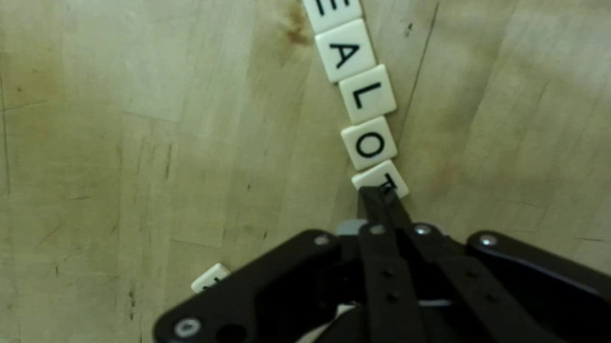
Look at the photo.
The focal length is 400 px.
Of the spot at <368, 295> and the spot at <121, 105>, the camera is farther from the spot at <121, 105>.
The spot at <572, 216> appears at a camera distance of 0.179 m.
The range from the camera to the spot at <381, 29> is 0.150 m.
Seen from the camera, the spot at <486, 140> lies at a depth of 0.166 m.
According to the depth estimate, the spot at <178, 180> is 0.171 m from the camera.
